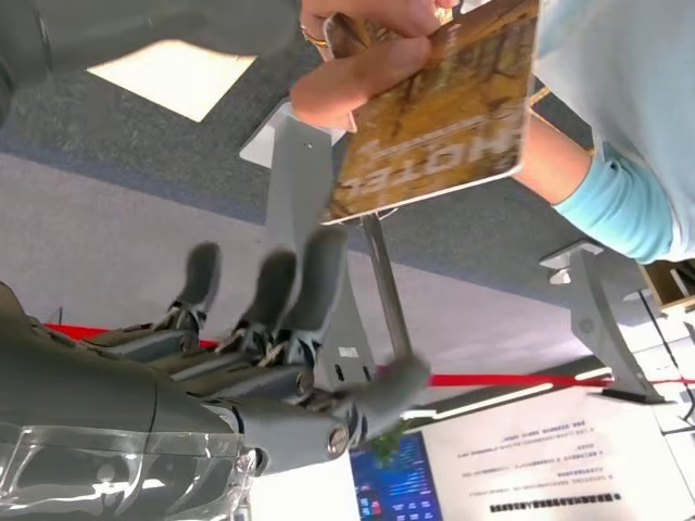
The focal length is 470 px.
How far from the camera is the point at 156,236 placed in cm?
213.9

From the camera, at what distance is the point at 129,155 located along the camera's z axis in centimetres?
164.8

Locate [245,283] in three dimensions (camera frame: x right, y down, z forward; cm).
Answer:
(-61.1, 13.9, 275.1)

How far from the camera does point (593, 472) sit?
5453 mm

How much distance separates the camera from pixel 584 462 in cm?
552.5

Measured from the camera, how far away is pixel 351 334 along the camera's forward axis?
134.5cm

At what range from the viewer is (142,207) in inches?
76.02

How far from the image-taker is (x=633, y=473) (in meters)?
5.204

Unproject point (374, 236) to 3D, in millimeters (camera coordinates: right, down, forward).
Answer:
(109, -106, 2057)

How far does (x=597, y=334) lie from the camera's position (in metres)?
2.950

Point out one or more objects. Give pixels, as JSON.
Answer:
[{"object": "room key", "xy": [436, 109]}]

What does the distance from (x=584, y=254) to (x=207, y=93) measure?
312.1cm
